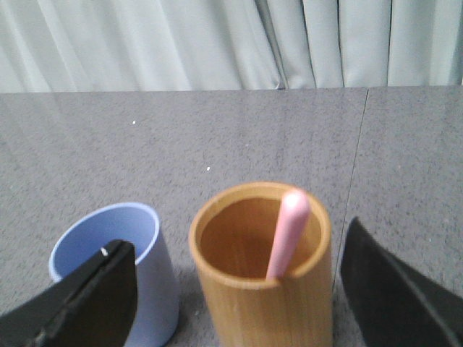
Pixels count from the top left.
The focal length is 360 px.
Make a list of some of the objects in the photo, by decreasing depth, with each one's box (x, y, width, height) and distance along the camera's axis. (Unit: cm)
- white curtain: [0, 0, 463, 93], 83.2 cm
- light blue cup: [48, 202, 131, 145], 27.1 cm
- orange cup: [189, 181, 143, 166], 24.9 cm
- pink stick: [266, 189, 44, 90], 10.2 cm

